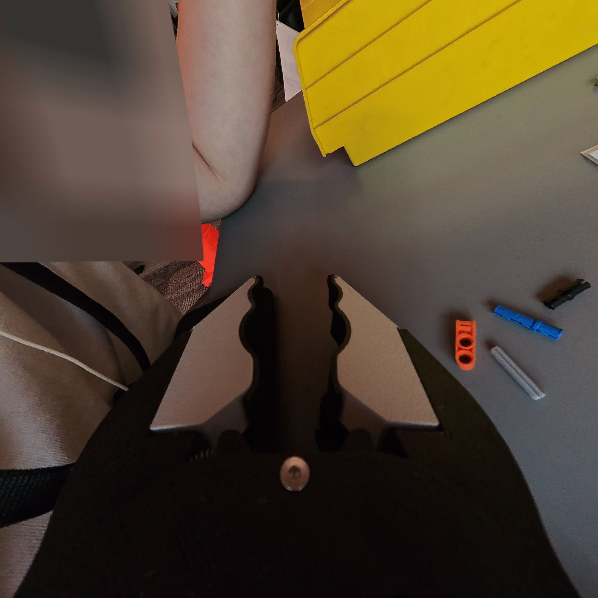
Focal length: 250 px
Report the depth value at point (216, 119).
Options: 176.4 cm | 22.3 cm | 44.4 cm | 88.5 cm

22.3 cm

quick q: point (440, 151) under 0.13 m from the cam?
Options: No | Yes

No

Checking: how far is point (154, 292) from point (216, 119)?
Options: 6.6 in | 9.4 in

6.6 in

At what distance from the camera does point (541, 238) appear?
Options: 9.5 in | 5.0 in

5.0 in

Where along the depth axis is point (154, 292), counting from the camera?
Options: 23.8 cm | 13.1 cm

23.8 cm

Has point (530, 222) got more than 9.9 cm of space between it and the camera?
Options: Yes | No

Yes

